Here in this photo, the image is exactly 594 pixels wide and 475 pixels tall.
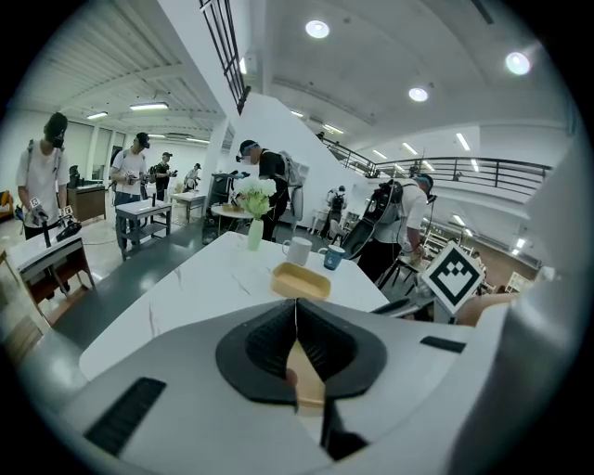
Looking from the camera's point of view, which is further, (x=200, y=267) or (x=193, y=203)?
(x=193, y=203)

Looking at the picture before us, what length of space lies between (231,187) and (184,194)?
1059 mm

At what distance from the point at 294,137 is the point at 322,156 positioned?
968mm

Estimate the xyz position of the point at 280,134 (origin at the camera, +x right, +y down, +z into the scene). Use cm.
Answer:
(-38.4, -267.2, 337.2)

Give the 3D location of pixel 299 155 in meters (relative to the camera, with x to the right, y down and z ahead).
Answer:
(0.126, -2.164, 3.636)

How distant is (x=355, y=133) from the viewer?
4432 mm

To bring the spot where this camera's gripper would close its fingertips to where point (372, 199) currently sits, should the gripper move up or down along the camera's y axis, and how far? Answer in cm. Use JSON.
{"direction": "up", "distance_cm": 37.2}

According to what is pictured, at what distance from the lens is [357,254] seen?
123.2cm

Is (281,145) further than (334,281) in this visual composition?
Yes

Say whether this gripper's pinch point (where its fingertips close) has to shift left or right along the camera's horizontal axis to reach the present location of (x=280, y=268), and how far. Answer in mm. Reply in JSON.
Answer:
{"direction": "left", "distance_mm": 52}

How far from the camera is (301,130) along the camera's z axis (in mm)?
3447

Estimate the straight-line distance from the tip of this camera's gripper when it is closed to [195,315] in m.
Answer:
0.247

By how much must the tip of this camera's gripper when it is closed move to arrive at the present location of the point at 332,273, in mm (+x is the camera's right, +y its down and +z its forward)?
(150, 118, 449)

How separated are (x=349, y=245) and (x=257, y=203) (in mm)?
1135

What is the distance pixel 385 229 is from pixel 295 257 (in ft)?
3.293

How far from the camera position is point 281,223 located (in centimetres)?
404.7

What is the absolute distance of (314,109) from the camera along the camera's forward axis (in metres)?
4.142

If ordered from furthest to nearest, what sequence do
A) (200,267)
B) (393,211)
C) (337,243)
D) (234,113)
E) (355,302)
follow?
(234,113), (337,243), (393,211), (355,302), (200,267)

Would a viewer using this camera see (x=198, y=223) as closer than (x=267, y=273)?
No

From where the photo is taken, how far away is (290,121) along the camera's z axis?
10.840 ft

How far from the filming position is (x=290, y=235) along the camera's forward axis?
11.364 feet

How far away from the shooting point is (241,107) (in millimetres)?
2936

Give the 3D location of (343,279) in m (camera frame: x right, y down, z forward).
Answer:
(0.197, 0.191, 0.527)

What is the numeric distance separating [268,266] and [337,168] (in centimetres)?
434.7

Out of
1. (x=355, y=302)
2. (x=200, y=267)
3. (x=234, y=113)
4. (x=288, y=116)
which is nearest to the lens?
(x=200, y=267)

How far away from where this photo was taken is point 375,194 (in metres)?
1.215

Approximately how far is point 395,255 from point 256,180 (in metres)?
1.326
